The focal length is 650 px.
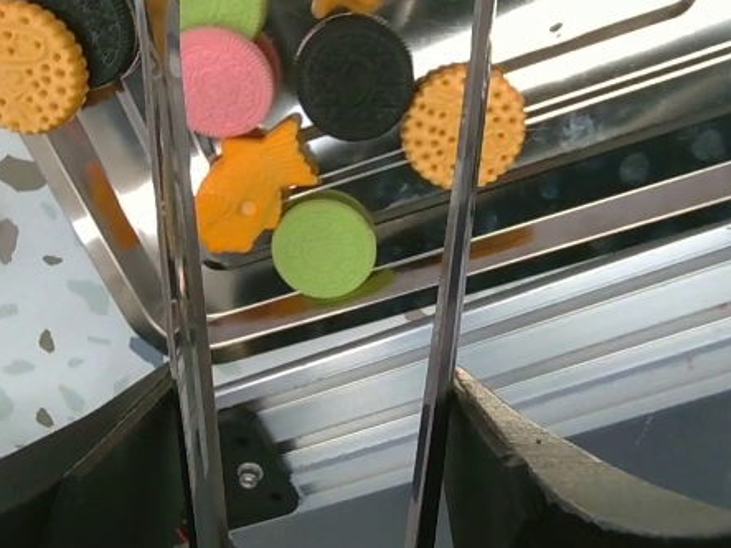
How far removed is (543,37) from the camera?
0.244 m

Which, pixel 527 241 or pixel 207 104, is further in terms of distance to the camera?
pixel 527 241

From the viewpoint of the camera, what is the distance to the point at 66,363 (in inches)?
12.31

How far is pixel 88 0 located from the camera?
0.733ft

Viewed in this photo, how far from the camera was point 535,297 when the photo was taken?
295 mm

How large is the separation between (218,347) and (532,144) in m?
0.165

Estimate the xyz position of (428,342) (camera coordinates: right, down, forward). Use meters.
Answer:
(0.030, 0.032, 0.307)

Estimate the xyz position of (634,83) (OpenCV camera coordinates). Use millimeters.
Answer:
(105, -75, 252)

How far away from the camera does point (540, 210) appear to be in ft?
0.907

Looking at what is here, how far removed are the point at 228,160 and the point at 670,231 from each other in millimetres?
185

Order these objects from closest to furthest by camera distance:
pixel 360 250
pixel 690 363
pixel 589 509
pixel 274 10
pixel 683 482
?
pixel 589 509
pixel 274 10
pixel 360 250
pixel 690 363
pixel 683 482

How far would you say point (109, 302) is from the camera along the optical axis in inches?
11.70

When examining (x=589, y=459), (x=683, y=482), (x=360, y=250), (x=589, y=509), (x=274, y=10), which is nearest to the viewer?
(x=589, y=509)

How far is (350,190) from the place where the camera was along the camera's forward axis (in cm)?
27.3

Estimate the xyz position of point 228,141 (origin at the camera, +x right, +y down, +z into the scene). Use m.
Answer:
(-0.054, -0.053, 0.252)

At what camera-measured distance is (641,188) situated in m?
0.272

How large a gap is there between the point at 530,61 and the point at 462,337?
0.126 metres

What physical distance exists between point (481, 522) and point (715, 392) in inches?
10.30

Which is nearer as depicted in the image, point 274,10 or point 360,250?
point 274,10

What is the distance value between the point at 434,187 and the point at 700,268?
12.6cm

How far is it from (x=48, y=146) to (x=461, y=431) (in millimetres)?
212

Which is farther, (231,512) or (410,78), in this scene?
(231,512)

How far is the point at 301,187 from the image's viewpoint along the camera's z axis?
270mm
